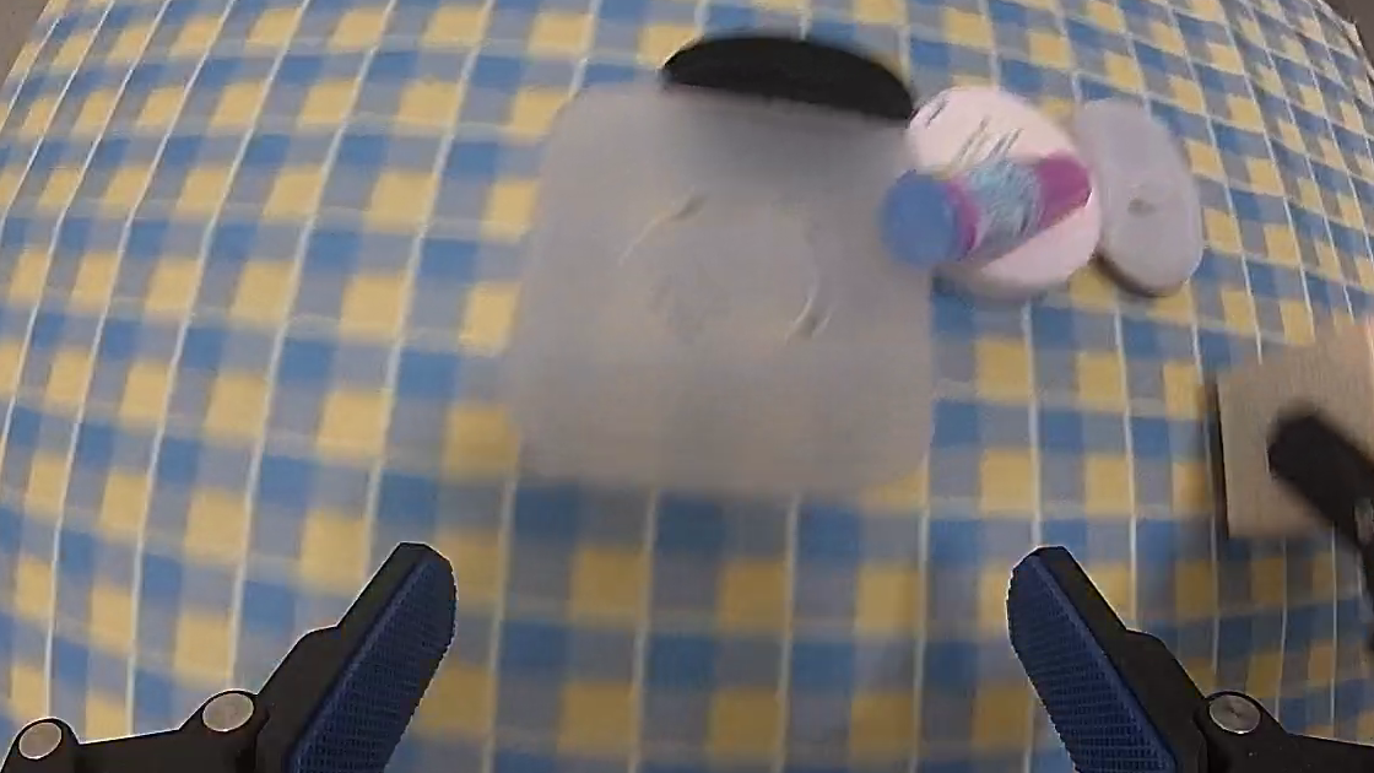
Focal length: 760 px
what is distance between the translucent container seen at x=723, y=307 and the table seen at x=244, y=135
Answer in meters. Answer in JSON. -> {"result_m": 0.137}
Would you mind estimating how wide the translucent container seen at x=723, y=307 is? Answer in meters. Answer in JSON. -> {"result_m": 0.080}
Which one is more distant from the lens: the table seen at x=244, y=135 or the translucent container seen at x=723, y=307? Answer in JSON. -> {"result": "table"}
